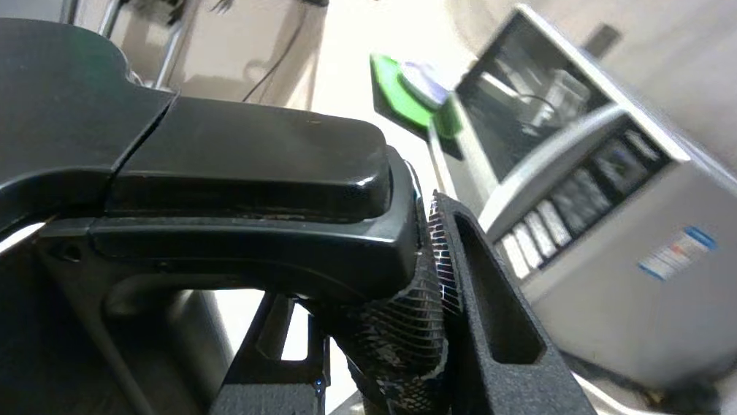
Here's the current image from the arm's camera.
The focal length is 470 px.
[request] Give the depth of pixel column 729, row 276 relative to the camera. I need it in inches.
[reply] 21.0 in.
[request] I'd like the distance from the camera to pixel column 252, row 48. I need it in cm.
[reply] 141.4 cm.
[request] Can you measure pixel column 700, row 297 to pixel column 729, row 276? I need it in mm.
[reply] 40 mm.
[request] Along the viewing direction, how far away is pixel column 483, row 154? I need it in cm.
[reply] 70.3 cm.
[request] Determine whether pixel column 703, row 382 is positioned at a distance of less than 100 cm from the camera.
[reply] Yes.
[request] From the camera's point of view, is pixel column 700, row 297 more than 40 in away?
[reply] No.
